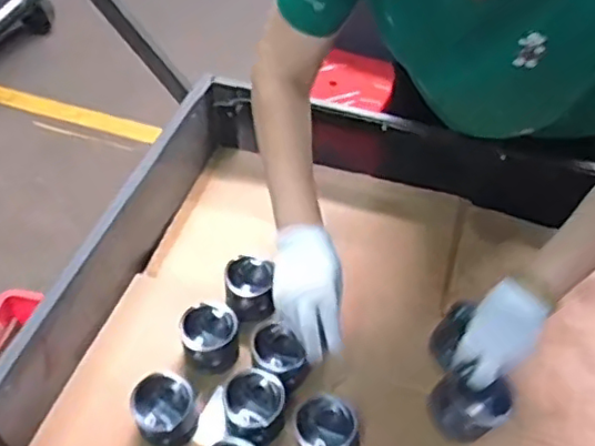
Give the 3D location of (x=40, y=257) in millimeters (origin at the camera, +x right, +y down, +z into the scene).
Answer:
(-688, 94, 1778)

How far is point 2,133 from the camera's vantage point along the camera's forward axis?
210.6cm

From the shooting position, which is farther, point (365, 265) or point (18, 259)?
point (18, 259)

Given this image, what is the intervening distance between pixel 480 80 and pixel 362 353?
0.432 meters

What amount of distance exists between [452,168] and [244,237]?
0.411 metres

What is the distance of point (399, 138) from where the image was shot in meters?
1.242

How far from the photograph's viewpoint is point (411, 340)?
1.055 metres

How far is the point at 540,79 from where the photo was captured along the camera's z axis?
84.4 centimetres

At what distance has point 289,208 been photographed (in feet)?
2.889

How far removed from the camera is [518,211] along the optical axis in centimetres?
119.7

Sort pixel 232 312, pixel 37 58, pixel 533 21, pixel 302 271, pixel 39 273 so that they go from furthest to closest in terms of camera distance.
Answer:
pixel 37 58 → pixel 39 273 → pixel 232 312 → pixel 302 271 → pixel 533 21

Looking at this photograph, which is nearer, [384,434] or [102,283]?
[384,434]

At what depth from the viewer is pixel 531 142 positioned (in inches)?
44.22

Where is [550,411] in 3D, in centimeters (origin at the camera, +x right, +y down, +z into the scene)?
(37.1, 27.6, 96.7)

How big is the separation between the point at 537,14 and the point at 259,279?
560 mm

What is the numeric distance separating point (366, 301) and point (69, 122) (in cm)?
139.9

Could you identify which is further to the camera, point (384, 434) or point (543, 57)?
point (384, 434)

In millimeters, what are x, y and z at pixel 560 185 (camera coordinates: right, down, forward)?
(454, -64, 1148)

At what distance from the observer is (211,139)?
4.134 feet

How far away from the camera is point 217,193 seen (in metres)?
1.231

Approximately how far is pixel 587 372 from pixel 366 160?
1.817 ft

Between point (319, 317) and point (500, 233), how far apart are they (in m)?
0.496

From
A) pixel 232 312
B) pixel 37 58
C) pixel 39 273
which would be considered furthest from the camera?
pixel 37 58
